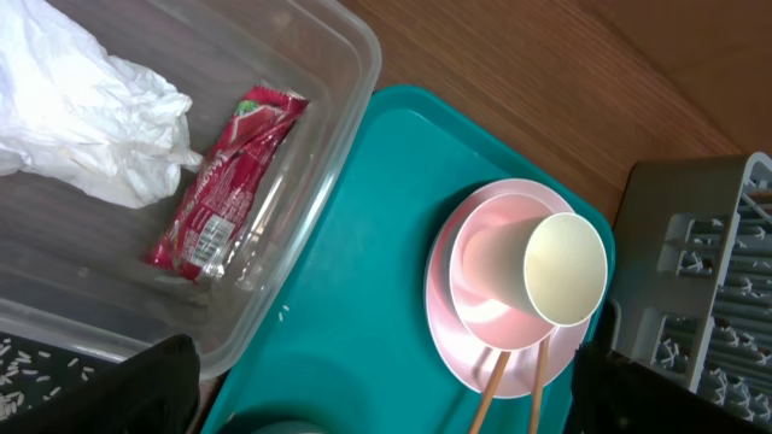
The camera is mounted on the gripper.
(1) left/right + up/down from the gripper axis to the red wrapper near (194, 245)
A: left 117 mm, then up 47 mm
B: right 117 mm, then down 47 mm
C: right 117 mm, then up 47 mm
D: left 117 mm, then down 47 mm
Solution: D
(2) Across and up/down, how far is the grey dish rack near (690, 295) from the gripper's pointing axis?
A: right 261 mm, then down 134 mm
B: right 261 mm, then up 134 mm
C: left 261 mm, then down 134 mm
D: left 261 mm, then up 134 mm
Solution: A
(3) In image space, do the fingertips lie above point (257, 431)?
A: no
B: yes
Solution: B
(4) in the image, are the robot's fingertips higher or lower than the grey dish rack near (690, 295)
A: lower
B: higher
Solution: A
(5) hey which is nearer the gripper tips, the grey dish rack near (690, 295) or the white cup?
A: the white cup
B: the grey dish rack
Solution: A
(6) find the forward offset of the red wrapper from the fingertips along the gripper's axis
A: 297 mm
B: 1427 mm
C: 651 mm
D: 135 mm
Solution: D
